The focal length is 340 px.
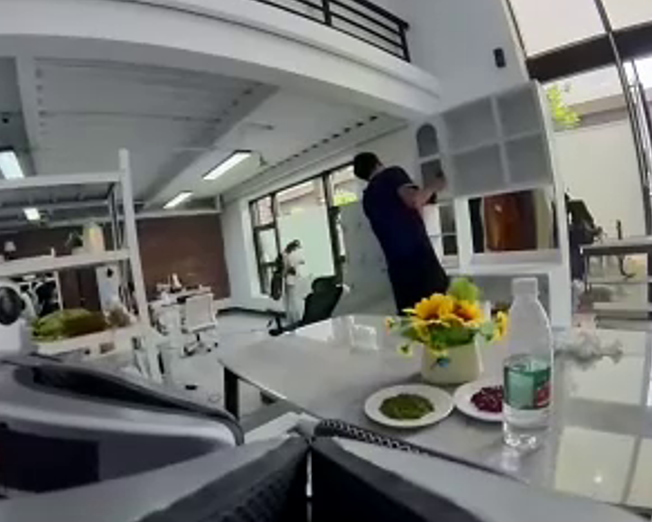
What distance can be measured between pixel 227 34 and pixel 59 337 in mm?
2187

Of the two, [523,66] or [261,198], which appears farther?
[261,198]

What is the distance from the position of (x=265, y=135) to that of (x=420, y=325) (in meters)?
4.058

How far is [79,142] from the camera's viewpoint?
3.030 metres

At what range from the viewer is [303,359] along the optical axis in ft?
3.009

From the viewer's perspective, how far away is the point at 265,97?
294.7cm

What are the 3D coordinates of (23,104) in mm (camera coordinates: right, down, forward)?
(-2254, -1209, 1872)

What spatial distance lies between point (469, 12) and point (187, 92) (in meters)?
3.155

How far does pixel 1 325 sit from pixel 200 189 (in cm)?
562.4

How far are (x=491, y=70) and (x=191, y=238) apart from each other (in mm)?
5044

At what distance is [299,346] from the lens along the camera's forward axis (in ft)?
3.472

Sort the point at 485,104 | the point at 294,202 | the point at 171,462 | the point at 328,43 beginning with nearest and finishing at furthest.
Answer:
1. the point at 171,462
2. the point at 485,104
3. the point at 328,43
4. the point at 294,202

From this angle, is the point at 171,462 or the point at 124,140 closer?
the point at 171,462

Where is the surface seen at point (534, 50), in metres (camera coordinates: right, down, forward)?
(2.242, -2.255, 2.994)

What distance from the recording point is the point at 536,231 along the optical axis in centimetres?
277.4

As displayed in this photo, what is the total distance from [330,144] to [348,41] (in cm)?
215.7

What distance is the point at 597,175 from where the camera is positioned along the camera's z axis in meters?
2.851

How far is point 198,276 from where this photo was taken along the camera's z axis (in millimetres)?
5620

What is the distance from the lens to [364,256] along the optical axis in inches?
167.16

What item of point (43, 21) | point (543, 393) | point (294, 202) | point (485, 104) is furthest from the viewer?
point (294, 202)

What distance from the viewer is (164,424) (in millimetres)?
87

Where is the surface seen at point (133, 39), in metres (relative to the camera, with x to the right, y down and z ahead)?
(-1.125, -1.331, 1.627)

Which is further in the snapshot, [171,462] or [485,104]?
[485,104]
